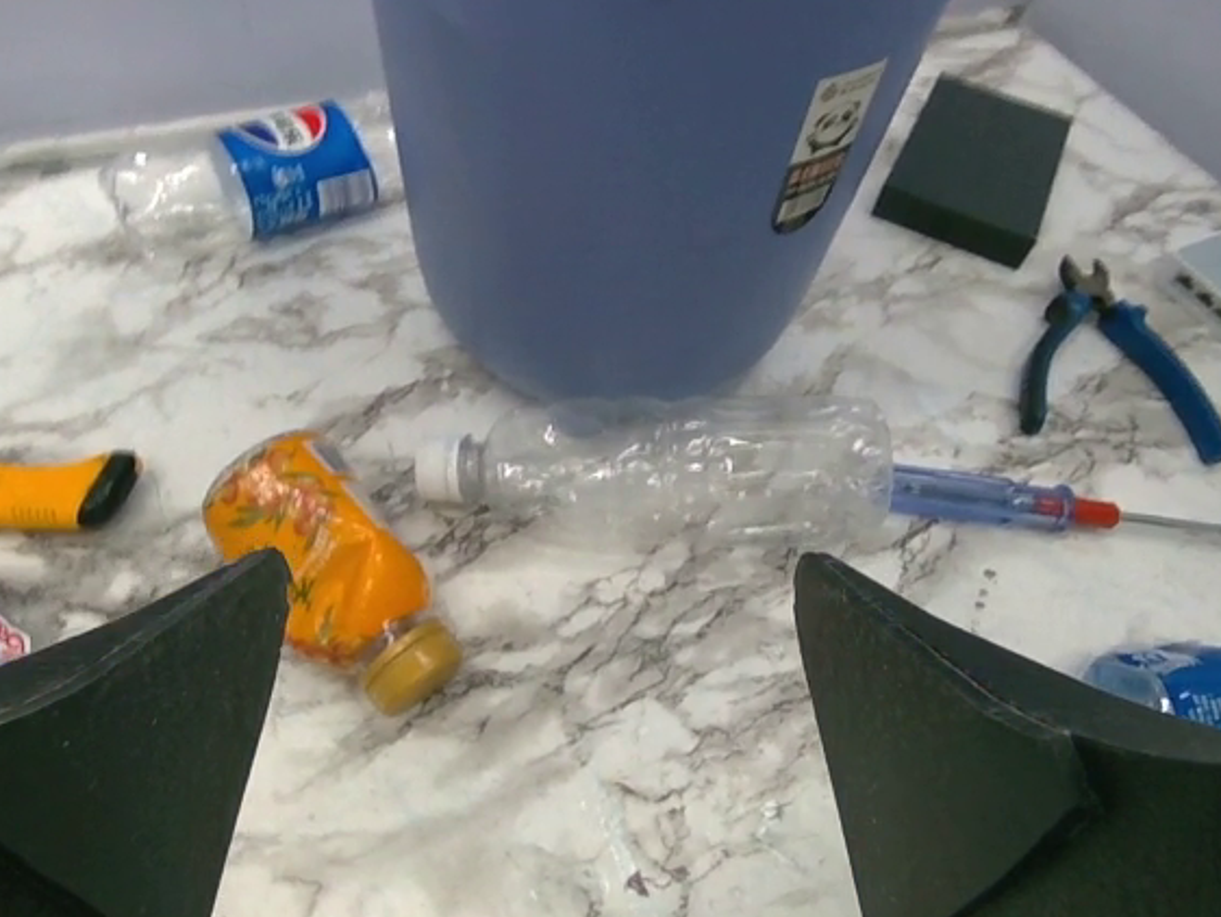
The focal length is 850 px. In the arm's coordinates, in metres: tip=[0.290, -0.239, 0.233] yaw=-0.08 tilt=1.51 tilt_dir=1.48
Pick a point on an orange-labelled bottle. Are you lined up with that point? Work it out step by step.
Orange-labelled bottle: at (290, 498)
Spot straight below the gripper: (506, 850)
Offset right in the image ≈ -0.092 m
Offset up in the image ≈ 0.114 m
Image right, in the arm's axes = (cos(yaw), sin(yaw)) = (cos(-0.08), sin(-0.08)) = (0.997, -0.080)
Image up, in the arm's axes = (-sin(yaw), cos(yaw)) = (0.080, 0.997)
Move = offset right · image right + offset up · image up = -0.092 · (0.997, -0.080) + 0.114 · (0.080, 0.997) = (-0.083, 0.121) m
Target = tip + move = (0.290, -0.239) + (-0.083, 0.121) = (0.207, -0.118) m
Distance to move = √((-0.083)² + 0.121²) = 0.147 m
Lined up (within 0.02 m)? 0.147 ≥ 0.02, so no
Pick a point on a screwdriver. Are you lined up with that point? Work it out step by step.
Screwdriver: at (950, 496)
Spot straight below the gripper: (506, 850)
Offset right in the image ≈ 0.210 m
Offset up in the image ≈ 0.159 m
Image right, in the arm's axes = (cos(yaw), sin(yaw)) = (cos(-0.08), sin(-0.08)) = (0.997, -0.080)
Image up, in the arm's axes = (-sin(yaw), cos(yaw)) = (0.080, 0.997)
Move = offset right · image right + offset up · image up = 0.210 · (0.997, -0.080) + 0.159 · (0.080, 0.997) = (0.222, 0.142) m
Target = tip + move = (0.290, -0.239) + (0.222, 0.142) = (0.512, -0.097) m
Distance to move = √(0.222² + 0.142²) = 0.264 m
Lined up (within 0.02 m)? 0.264 ≥ 0.02, so no
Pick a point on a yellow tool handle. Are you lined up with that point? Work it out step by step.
Yellow tool handle: at (81, 496)
Spot straight below the gripper: (506, 850)
Offset right in the image ≈ -0.192 m
Offset up in the image ≈ 0.135 m
Image right, in the arm's axes = (cos(yaw), sin(yaw)) = (cos(-0.08), sin(-0.08)) = (0.997, -0.080)
Image up, in the arm's axes = (-sin(yaw), cos(yaw)) = (0.080, 0.997)
Move = offset right · image right + offset up · image up = -0.192 · (0.997, -0.080) + 0.135 · (0.080, 0.997) = (-0.181, 0.150) m
Target = tip + move = (0.290, -0.239) + (-0.181, 0.150) = (0.109, -0.089) m
Distance to move = √((-0.181)² + 0.150²) = 0.235 m
Lined up (within 0.02 m)? 0.235 ≥ 0.02, so no
